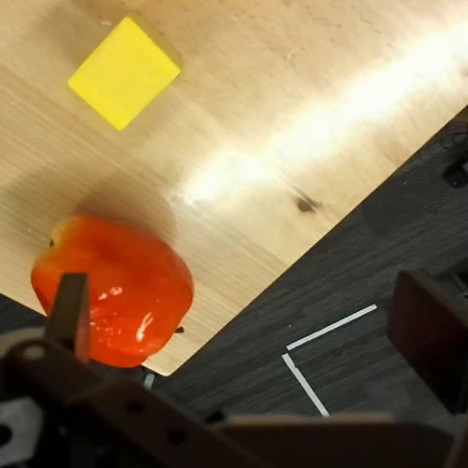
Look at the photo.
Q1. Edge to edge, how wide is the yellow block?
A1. 4.1 cm

